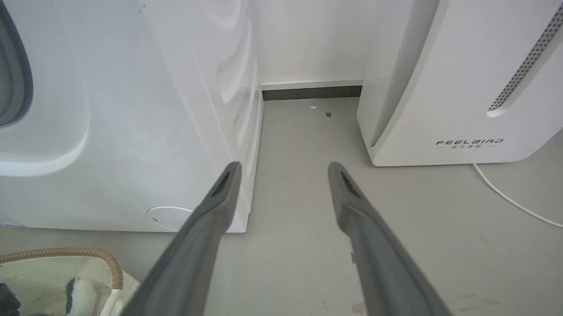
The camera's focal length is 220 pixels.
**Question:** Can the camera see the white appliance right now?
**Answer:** yes

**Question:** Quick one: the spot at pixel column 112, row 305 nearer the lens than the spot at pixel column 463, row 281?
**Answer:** yes

